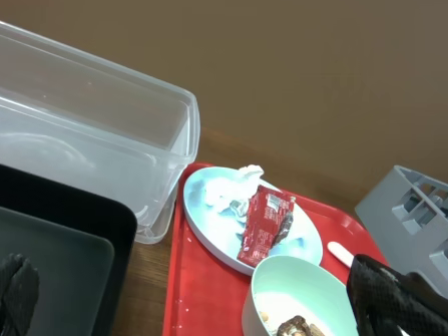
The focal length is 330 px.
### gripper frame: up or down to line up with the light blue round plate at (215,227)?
Down.

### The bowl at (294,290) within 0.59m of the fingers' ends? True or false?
True.

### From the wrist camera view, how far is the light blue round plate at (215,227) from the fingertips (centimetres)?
29.3cm.

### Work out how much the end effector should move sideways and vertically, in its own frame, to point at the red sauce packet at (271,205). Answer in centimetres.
Right: 9.4cm, down: 15.6cm.

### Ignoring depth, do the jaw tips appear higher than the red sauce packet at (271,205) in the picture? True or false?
False.

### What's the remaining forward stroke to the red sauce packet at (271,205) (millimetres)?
260mm.

